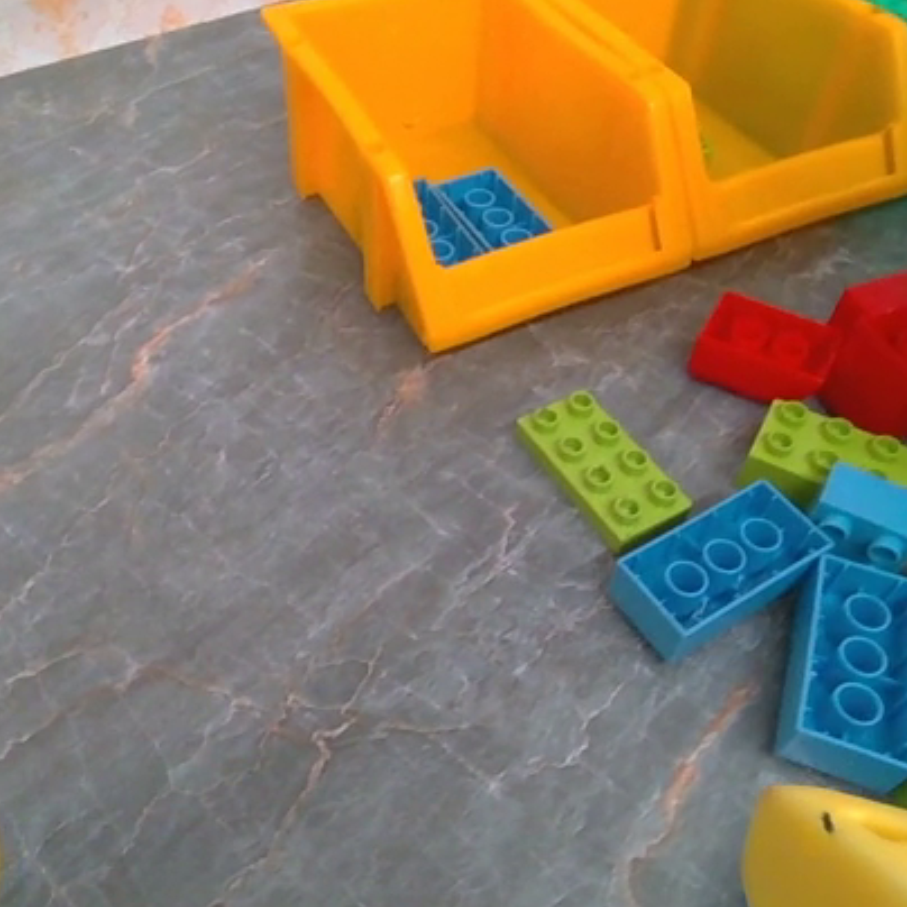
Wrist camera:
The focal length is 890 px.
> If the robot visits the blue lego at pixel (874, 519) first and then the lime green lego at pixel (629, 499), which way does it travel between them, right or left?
Left
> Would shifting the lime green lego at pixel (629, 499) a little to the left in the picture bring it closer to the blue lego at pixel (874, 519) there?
No
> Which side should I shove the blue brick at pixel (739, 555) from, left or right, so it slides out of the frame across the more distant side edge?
Right
